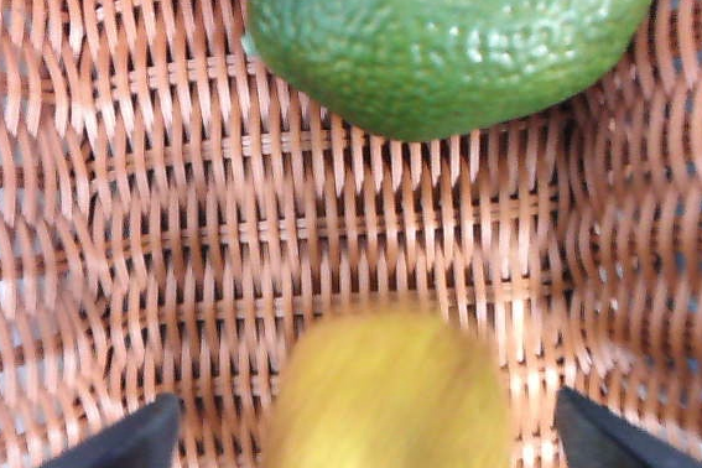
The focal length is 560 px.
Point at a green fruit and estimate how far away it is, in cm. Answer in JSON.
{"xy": [447, 47], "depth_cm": 10.7}
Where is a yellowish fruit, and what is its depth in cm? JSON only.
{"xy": [385, 448], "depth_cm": 11.3}
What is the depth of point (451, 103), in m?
0.117
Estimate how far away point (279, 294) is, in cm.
16.1
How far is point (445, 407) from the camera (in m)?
0.116
